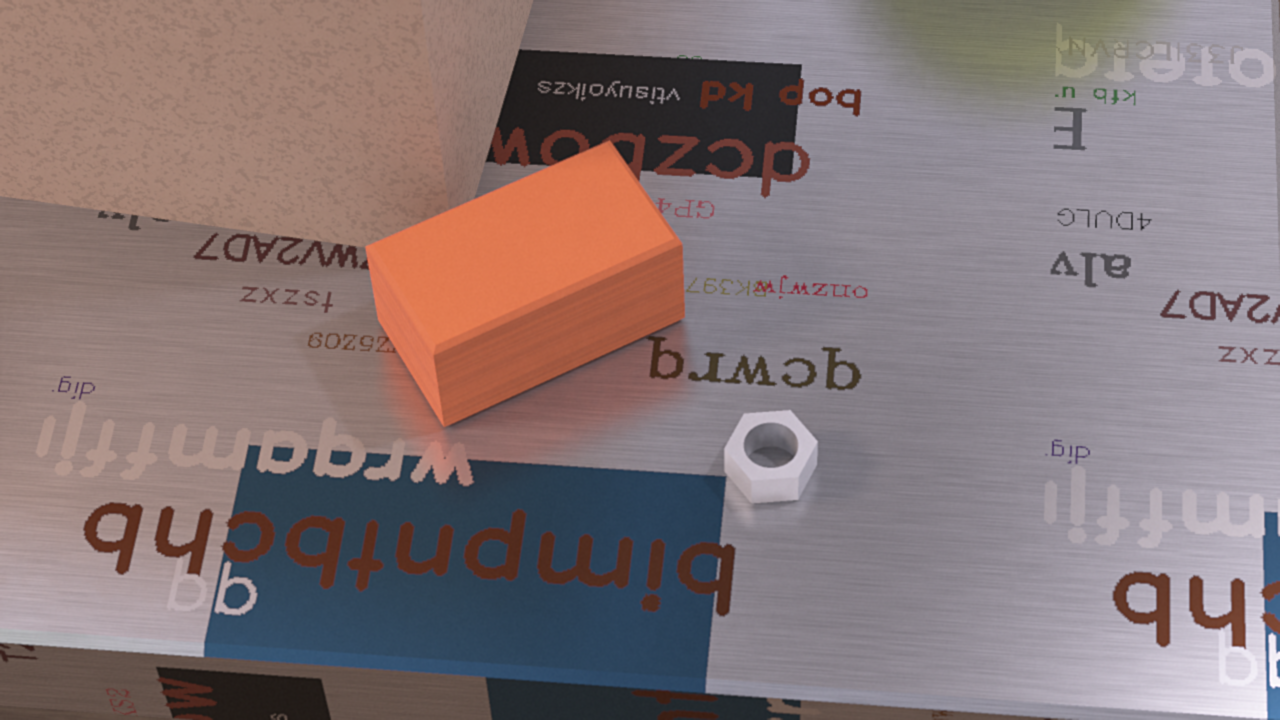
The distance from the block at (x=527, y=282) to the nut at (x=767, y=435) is 57 mm.
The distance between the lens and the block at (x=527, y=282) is 590 mm.
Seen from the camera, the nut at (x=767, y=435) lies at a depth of 595 mm.
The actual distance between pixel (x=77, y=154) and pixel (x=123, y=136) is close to 14 mm.
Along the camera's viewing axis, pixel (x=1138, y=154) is 639 mm out.
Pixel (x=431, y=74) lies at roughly 581 mm from the camera.
